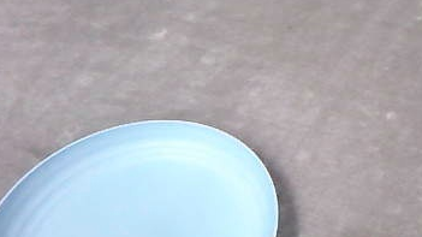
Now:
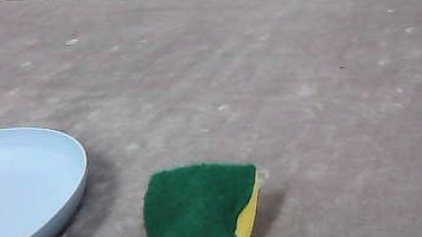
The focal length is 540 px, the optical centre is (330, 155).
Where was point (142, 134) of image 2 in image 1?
[310, 138]
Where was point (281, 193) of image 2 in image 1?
out of view
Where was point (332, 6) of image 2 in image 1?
out of view
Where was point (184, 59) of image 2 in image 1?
[339, 22]
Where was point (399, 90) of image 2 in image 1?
out of view
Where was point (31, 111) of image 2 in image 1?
[187, 72]
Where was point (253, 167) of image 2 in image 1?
out of view
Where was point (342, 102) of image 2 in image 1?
out of view
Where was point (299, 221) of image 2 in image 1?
out of view
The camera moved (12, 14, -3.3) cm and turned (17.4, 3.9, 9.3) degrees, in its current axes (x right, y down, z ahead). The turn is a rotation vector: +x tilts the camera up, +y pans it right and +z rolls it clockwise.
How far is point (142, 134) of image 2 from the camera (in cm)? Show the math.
In image 1: (310, 138)
Lens distortion: small
Without the rotation = (310, 138) rotated by (-17.4, -3.9, -9.3) degrees = (283, 312)
Shift in y = 312 - 134 = 178 px
Pixels from centre = 312 - 155 = 157 px
Depth = (focal length * move down - pixels from centre * move ahead) / shift = (540 * 14 - 157 * (-3.3)) / 178 = (7560 - (-518.1)) / 178 = 8078.1 / 178 = 45.4 cm
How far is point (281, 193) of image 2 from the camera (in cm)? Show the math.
In image 1: out of view, so can't triangulate
Depth by eye: about 36.2 cm
